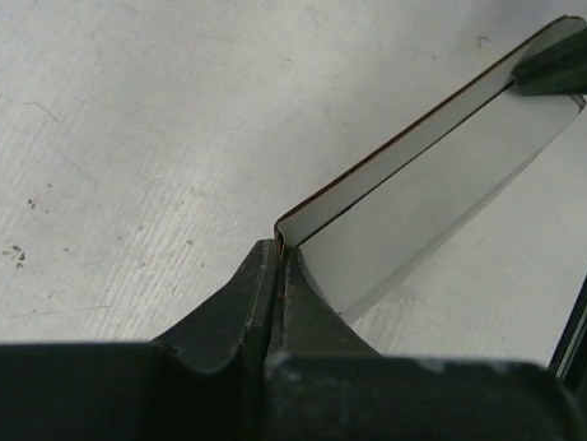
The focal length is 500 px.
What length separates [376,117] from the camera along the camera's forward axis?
26.1cm

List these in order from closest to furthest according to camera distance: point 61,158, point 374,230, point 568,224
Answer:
point 374,230 < point 61,158 < point 568,224

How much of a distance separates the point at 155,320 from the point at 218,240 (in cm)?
4.9

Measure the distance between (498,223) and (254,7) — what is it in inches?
6.77

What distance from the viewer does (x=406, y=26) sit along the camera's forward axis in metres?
0.265

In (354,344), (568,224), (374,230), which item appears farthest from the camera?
(568,224)

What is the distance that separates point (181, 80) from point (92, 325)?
0.129 meters

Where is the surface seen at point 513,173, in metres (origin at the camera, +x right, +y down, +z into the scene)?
(0.079, -0.017, 0.179)

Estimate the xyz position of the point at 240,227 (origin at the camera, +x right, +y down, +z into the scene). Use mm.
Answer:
(-27, 3, 252)

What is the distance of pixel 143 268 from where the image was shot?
0.246m

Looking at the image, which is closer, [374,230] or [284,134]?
[374,230]

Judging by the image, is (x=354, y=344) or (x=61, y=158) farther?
(x=61, y=158)

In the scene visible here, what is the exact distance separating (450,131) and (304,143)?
0.099m

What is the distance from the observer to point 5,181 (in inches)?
9.57

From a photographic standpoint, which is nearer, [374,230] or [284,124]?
[374,230]

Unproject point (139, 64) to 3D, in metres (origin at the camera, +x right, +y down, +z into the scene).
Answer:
(-0.079, -0.080, 0.252)

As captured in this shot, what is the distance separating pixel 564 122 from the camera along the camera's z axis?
0.185 metres

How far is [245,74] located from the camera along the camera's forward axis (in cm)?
25.6

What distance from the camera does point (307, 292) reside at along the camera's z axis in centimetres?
10.5

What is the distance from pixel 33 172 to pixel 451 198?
0.647 ft

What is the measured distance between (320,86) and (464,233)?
0.353 ft

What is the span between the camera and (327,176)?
25.7 cm

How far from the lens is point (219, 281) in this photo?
24.9cm
